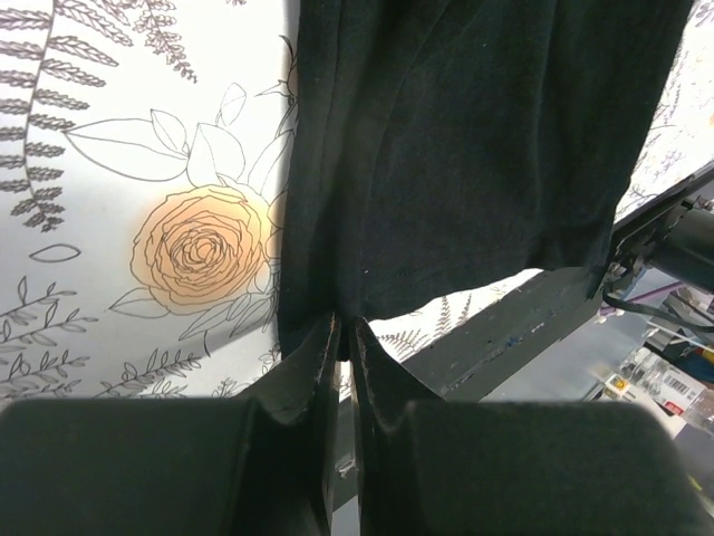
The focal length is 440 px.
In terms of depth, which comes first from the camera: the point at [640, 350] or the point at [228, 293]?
point at [228, 293]

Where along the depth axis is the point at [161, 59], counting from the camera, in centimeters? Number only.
9.0

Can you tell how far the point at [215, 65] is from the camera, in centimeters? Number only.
9.7

